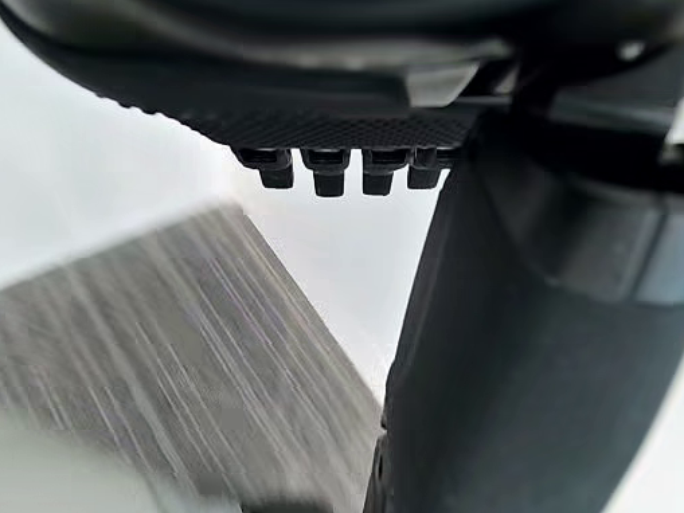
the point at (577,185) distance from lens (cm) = 3.9
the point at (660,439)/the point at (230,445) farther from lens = point at (230,445)
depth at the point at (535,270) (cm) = 4.3
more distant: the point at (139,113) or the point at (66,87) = point at (139,113)
